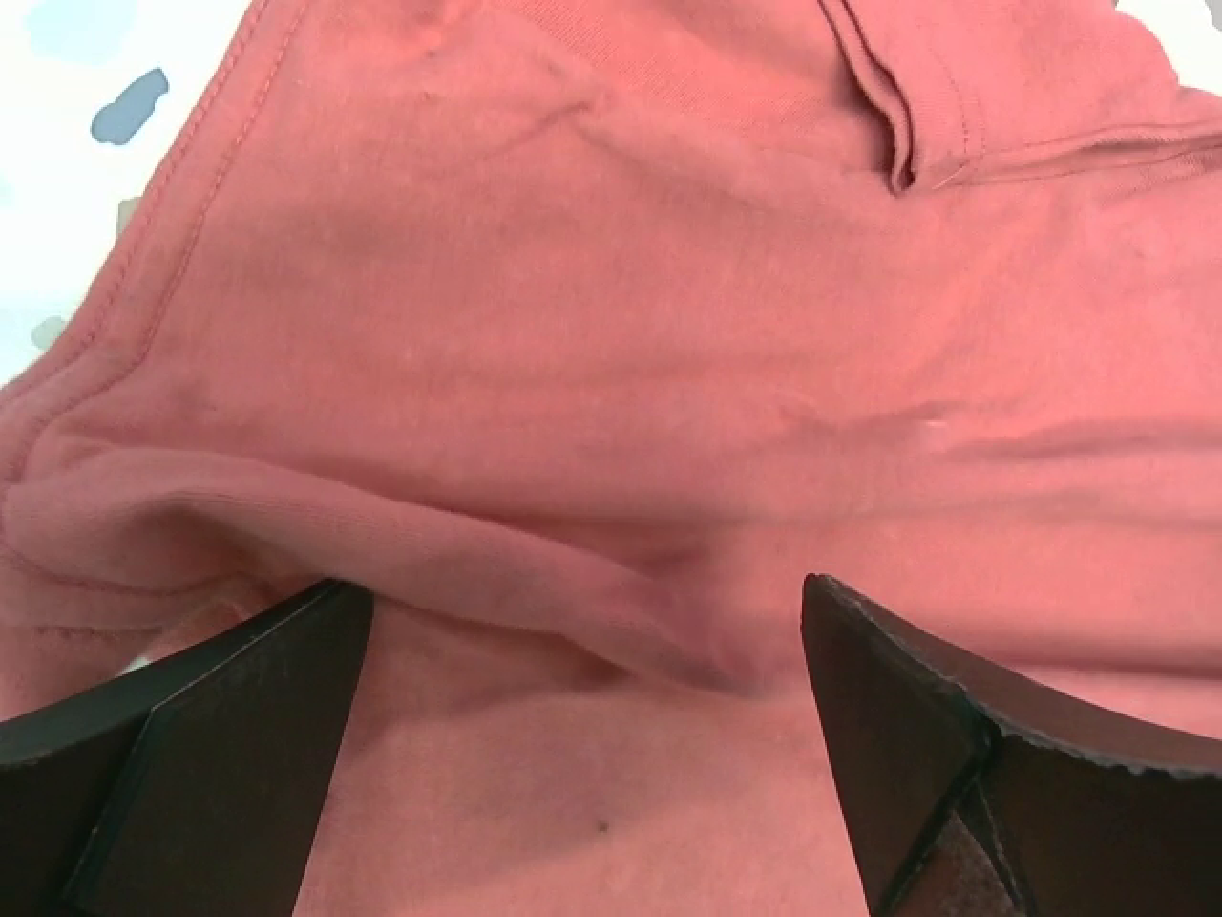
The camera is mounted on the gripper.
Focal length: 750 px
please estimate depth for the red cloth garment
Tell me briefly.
Depth: 15.7 centimeters.
